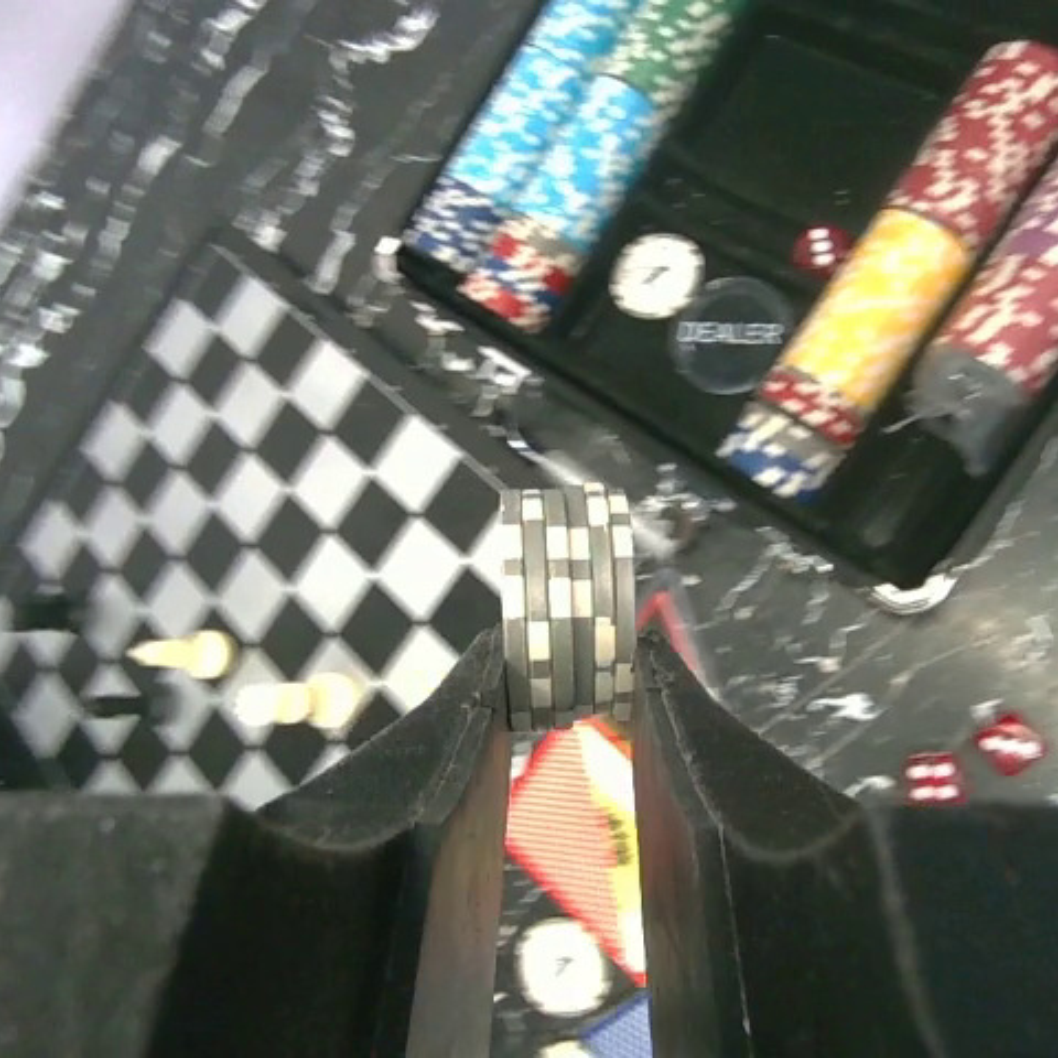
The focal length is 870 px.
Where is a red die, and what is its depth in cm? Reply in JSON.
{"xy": [931, 772], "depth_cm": 30.5}
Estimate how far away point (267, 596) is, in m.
0.431
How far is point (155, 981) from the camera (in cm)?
3.2
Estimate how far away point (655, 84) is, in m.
0.360
